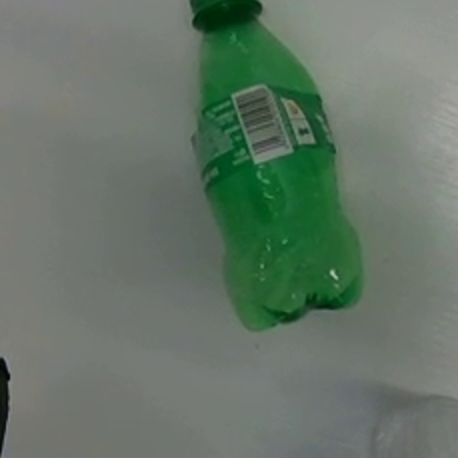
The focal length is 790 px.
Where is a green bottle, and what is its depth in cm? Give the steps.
Pixel: (263, 141)
Edges: (197, 159), (329, 126)
Span in the image = √((329 - 197)² + (159 - 126)²) = 136 px
Actual span ≈ 5.8 cm
Distance from the camera = focal length · actual span / span in the image = 790 · 5.8 / 136 = 33.7 cm
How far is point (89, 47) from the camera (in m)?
0.385
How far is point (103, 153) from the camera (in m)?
0.393
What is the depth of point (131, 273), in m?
0.400
